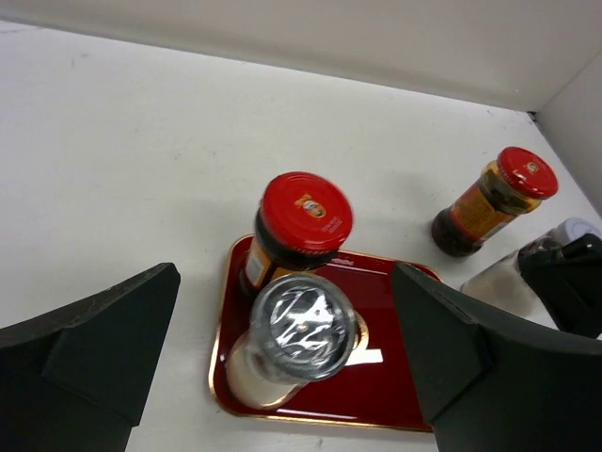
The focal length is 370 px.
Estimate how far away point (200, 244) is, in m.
0.367
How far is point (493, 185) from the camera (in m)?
0.373
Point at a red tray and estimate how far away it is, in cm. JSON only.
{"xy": [371, 393], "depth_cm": 33.2}
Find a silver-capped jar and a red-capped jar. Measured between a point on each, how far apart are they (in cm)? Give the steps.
Silver-capped jar: pixel (297, 341), depth ≈ 20.0 cm
Red-capped jar: pixel (517, 181), depth ≈ 35.1 cm
Difference in the image plane ≈ 24.0 cm
Depth difference = 35.1 - 20.0 = 15.1 cm
Straight-line distance = √(difference in the image plane² + depth difference²) = √(24.0² + 15.1²) = 28.4 cm
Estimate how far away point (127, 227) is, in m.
0.355
